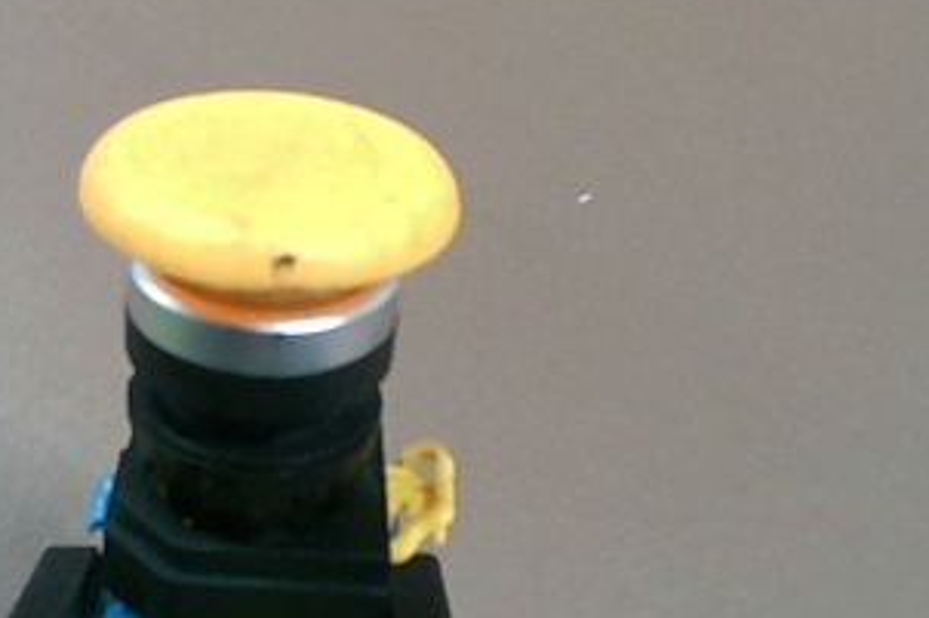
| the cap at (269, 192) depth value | 11cm. |
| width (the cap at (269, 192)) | 4cm. |
